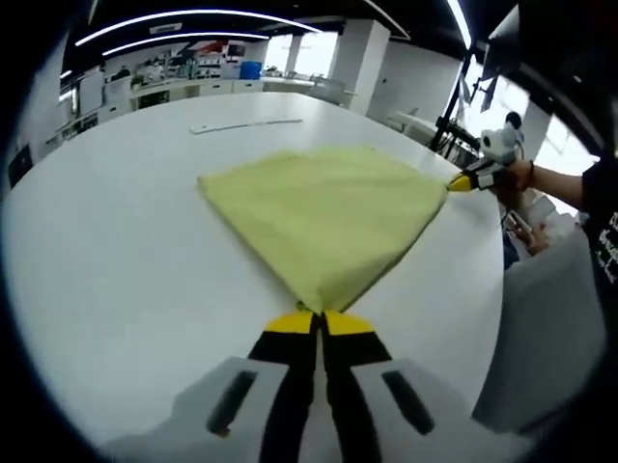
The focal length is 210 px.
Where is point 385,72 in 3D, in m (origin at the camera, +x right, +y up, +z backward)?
(1.675, 3.786, -3.713)

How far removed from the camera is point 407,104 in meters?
3.77

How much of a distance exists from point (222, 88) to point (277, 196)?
2.32m

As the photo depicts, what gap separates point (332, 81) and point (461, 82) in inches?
93.07

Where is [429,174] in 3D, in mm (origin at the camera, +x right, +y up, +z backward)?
(271, 130, -429)

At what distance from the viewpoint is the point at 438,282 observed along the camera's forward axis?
180 millimetres

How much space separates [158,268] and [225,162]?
0.623 ft

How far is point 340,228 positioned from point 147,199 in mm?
227

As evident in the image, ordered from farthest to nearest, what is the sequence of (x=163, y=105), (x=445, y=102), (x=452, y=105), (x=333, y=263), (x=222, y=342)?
(x=445, y=102)
(x=452, y=105)
(x=163, y=105)
(x=333, y=263)
(x=222, y=342)

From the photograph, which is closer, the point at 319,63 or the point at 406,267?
the point at 406,267

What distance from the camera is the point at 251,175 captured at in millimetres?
243

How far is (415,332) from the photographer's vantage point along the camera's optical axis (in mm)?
135

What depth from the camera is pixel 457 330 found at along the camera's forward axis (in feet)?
0.46

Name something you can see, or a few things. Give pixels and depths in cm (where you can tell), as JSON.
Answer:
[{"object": "round white table", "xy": [115, 241]}, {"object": "pale yellow cloth", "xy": [323, 206], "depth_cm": 22.2}, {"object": "thin pale strip", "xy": [246, 123], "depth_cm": 41.6}]

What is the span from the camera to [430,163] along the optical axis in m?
0.51

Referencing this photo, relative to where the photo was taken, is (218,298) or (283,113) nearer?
(218,298)

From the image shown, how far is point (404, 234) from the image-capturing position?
0.22 metres

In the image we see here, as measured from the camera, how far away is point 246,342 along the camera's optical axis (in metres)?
0.11
